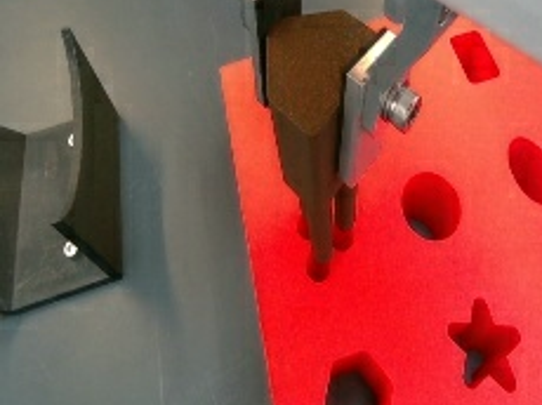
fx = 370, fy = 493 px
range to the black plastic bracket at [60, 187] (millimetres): 290
